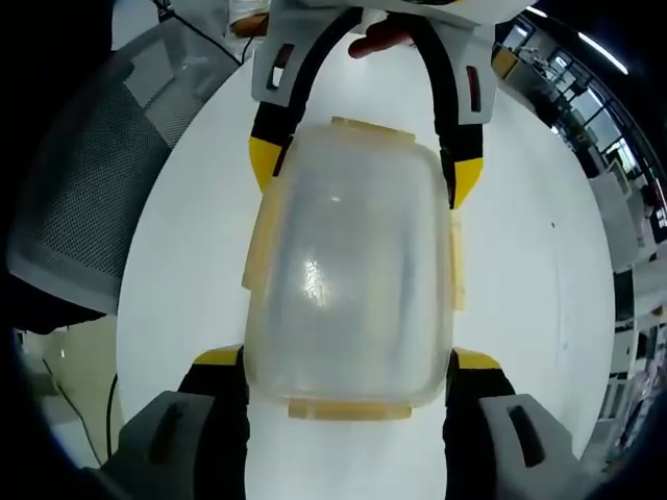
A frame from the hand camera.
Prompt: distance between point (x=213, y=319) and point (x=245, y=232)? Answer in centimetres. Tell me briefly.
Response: 7.9 cm or so.

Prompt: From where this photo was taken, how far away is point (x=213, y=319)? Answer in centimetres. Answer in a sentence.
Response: That's 15.5 cm.

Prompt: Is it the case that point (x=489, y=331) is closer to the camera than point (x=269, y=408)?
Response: No.

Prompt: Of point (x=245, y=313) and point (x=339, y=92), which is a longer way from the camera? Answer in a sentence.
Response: Point (x=339, y=92) is farther.

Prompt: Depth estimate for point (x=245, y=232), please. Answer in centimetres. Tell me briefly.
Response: 17.9 cm.

